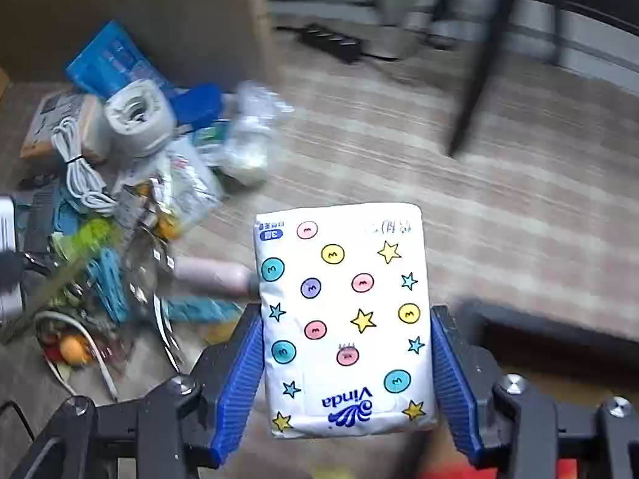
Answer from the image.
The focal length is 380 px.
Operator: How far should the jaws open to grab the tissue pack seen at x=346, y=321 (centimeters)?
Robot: about 5.0 centimeters
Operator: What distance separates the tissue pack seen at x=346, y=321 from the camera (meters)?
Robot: about 0.108 meters
